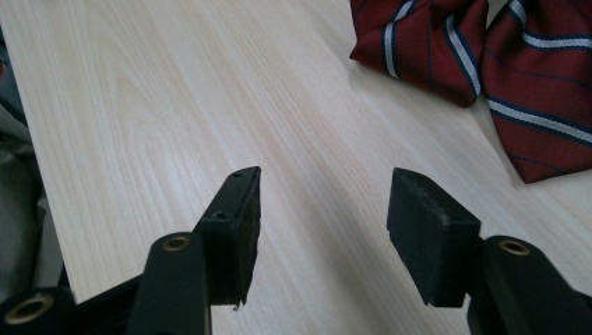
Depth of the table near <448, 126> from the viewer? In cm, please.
15.2 cm from the camera.
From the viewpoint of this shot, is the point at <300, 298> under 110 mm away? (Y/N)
N
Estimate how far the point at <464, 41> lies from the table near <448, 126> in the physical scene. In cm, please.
Roughly 4.0 cm in a straight line.
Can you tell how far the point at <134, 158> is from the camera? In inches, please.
Looks like 7.0 in.
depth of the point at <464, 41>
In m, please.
Estimated at 0.141 m.
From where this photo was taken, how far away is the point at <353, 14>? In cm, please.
The point at <353, 14> sits about 15.0 cm away.
